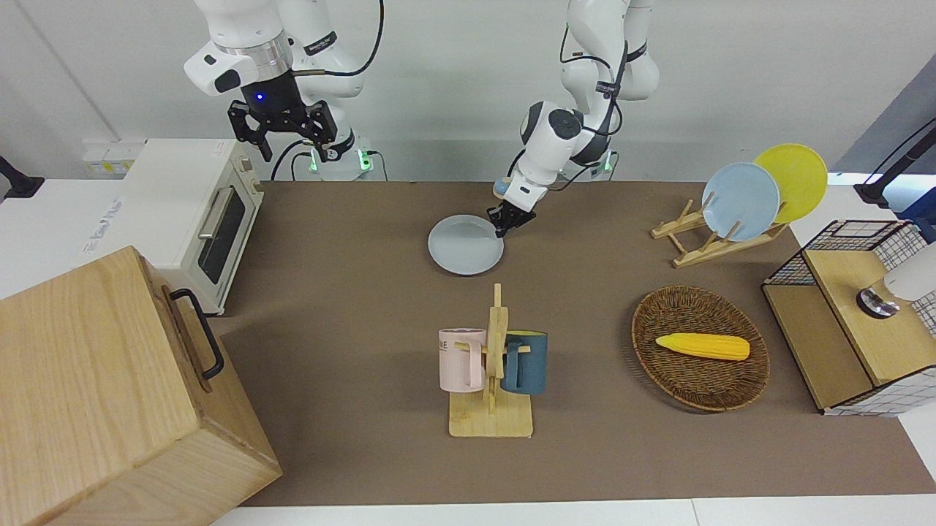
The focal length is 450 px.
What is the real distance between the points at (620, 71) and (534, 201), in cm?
31.1
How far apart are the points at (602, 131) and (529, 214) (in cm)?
25.1
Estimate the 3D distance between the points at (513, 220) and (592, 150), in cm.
24.1
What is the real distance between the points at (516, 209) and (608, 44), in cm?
37.2
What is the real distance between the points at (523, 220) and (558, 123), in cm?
29.1
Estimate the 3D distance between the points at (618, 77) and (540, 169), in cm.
24.7
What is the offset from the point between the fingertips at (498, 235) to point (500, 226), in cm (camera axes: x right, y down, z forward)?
0.2, -1.9, -4.5
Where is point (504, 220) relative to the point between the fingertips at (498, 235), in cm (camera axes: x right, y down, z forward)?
1.0, -3.3, -6.0
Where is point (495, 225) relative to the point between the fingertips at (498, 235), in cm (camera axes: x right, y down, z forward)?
-1.2, -2.0, -6.9
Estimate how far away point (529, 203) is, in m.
0.93
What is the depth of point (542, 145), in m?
0.87
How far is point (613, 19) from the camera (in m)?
0.85
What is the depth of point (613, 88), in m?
0.92
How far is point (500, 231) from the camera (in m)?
1.11
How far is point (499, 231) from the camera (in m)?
1.10
